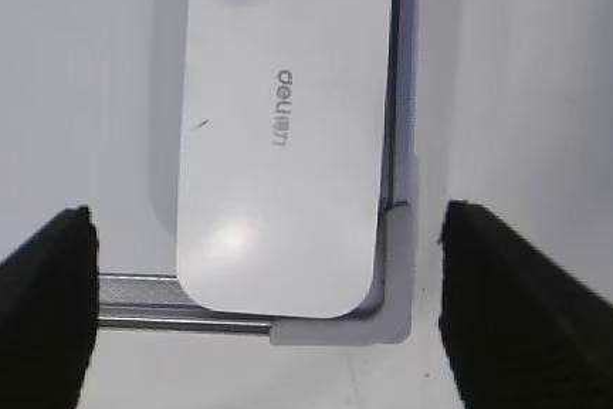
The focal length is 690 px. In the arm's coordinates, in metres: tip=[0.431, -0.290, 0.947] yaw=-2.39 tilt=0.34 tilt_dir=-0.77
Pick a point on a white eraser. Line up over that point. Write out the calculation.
White eraser: pixel (283, 102)
Going straight down, the gripper lands at: (266, 162)
Error right in the picture ≈ 0.005 m
Error up in the picture ≈ 0.019 m
Picture right, in the arm's axes = (cos(yaw), sin(yaw)) = (cos(-2.39), sin(-2.39)) = (-0.731, -0.683)
Picture up, in the arm's axes = (-sin(yaw), cos(yaw)) = (0.683, -0.731)
Move = error right · picture right + error up · picture up = 0.005 · (-0.731, -0.683) + 0.019 · (0.683, -0.731) = (0.009, -0.017) m
Target = tip + move = (0.431, -0.290) + (0.009, -0.017) = (0.440, -0.307) m
Distance to move = √(0.009² + (-0.017)²) = 0.019 m
Lined up before moving (within 0.02 m)? 0.019 < 0.02, so yes
